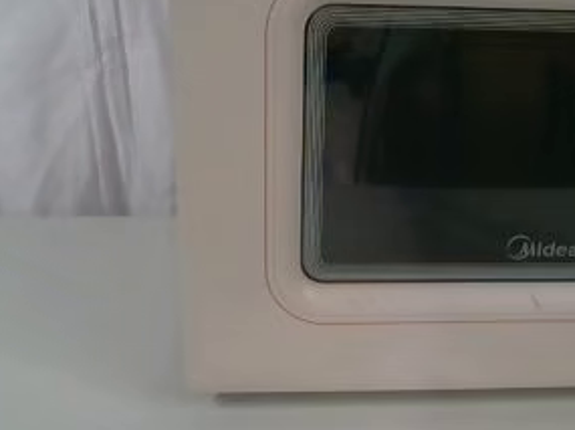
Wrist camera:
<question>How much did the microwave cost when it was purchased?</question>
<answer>The photo cannot show its price.</answer>
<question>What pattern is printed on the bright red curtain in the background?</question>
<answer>The curtain is white, not red.</answer>
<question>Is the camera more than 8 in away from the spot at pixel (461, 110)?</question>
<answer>Yes</answer>
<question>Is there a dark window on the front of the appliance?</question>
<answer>Yes, there is.</answer>
